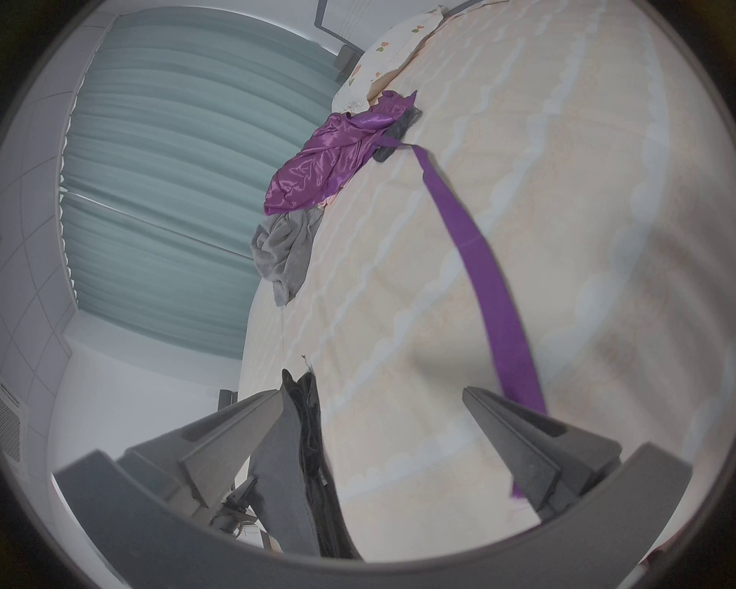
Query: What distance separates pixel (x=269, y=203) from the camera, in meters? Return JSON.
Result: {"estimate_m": 0.391}
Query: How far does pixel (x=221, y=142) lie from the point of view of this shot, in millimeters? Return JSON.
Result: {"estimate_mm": 957}
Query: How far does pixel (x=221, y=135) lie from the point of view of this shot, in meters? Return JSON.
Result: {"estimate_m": 0.922}
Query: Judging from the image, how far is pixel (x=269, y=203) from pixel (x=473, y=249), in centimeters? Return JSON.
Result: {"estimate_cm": 43.5}
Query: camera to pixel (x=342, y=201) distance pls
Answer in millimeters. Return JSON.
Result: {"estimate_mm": 330}
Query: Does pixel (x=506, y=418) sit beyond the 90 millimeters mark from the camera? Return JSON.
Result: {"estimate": false}
